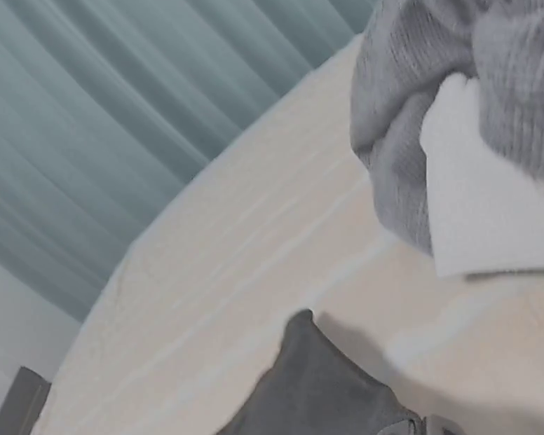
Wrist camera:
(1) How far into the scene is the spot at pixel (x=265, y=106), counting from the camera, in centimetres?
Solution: 139.2 centimetres
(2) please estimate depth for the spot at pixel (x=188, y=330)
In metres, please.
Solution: 0.356 metres
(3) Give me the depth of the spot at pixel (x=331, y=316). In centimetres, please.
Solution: 19.2 centimetres
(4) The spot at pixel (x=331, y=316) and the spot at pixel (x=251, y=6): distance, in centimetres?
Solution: 128.0 centimetres
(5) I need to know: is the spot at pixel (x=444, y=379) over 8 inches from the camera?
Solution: no
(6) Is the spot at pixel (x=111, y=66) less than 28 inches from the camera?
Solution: no
